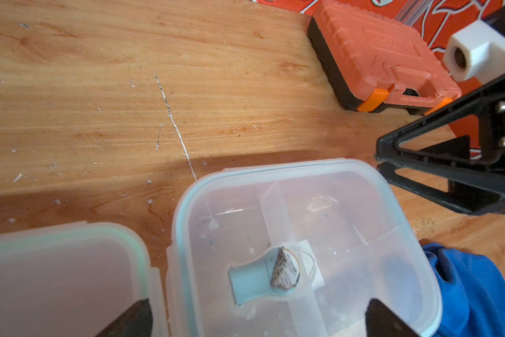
Prompt: For a robot that picked up the divided lunch box at (326, 235), which way would it carry it to reach the blue cloth at (484, 301), left or right in the frame?
Response: right

Prompt: Tell me, which is farther from the gripper's fingertips: the white label at (312, 269) or the orange tool case at (376, 57)?
Response: the orange tool case

Prompt: Is the orange tool case at (376, 57) a place that the blue cloth at (484, 301) reaches by moving closer to the camera or farther from the camera?
Response: farther

Prompt: Using the divided lunch box at (326, 235) as the anchor, which vertical direction in the image is the orange tool case at (376, 57)? Answer up or down.
Response: up

